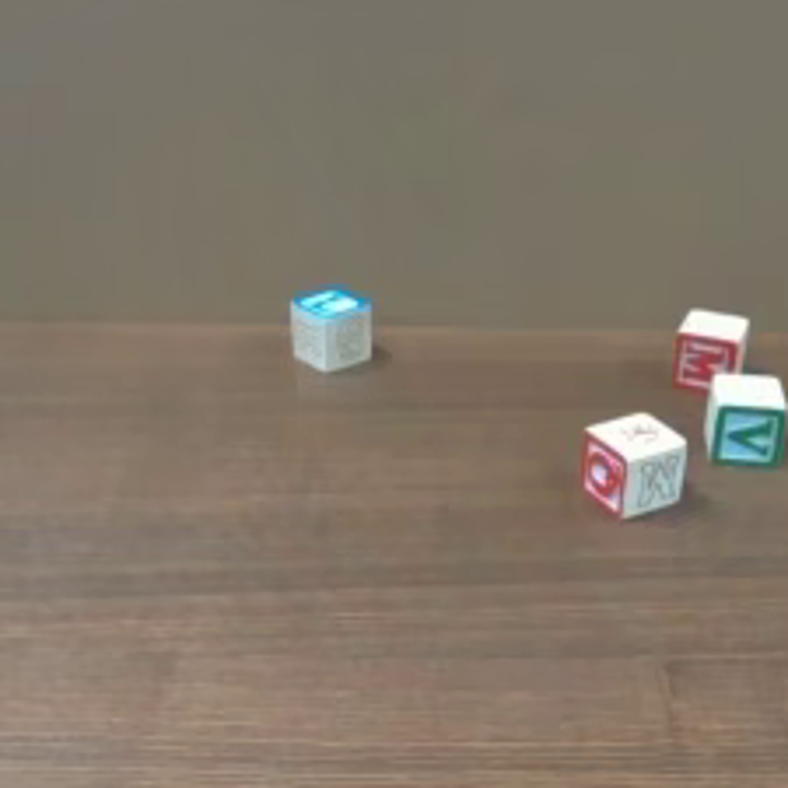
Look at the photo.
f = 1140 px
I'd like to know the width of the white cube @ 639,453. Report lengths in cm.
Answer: 4.0 cm
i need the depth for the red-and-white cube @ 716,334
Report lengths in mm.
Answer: 546 mm
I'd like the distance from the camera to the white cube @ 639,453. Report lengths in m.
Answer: 0.448 m
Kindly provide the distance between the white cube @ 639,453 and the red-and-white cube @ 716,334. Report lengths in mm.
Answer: 125 mm
